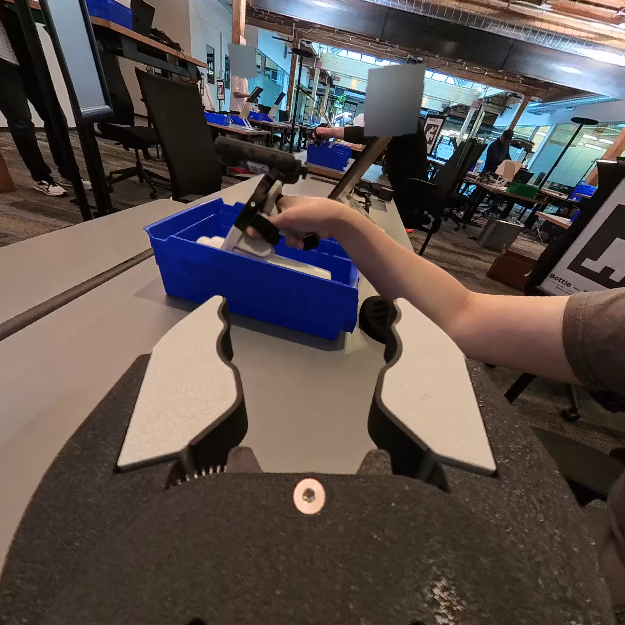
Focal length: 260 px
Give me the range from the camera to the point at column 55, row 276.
Close to 37.4 cm.

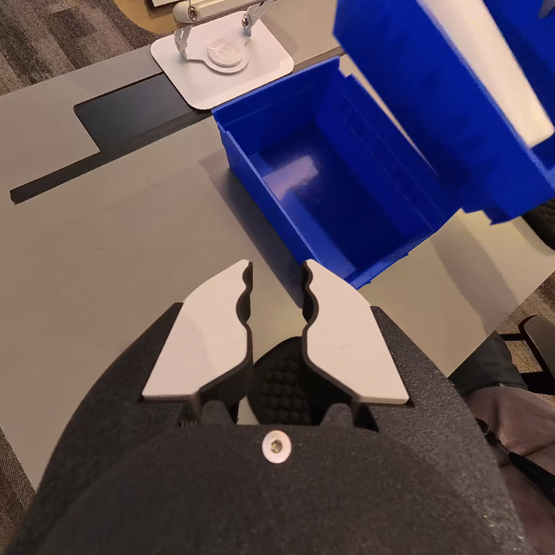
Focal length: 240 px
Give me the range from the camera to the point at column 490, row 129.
Close to 19.7 cm.

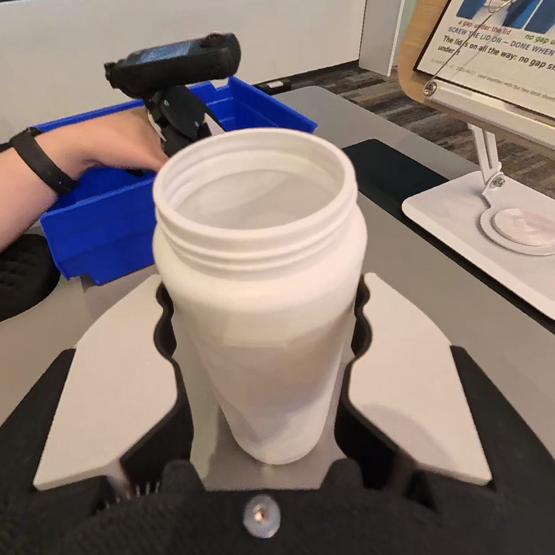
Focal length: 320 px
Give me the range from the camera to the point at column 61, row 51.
Close to 211.8 cm.

